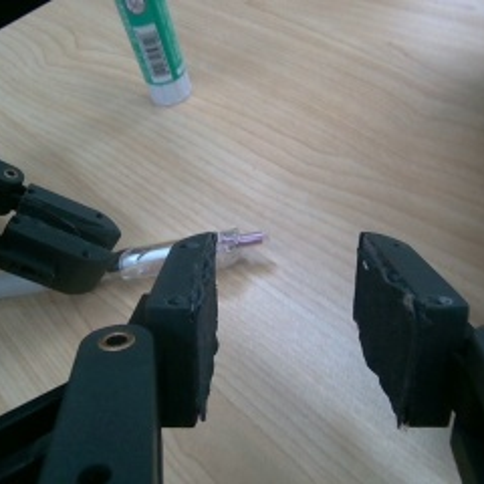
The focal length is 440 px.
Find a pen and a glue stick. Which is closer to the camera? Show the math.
Pen: pixel (228, 243), depth ≈ 18.2 cm
Glue stick: pixel (152, 49), depth ≈ 23.0 cm
Comparison: 18.2 < 23.0
Answer: pen
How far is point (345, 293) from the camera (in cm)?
17.1
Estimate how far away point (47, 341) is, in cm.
17.9
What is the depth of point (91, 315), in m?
0.18
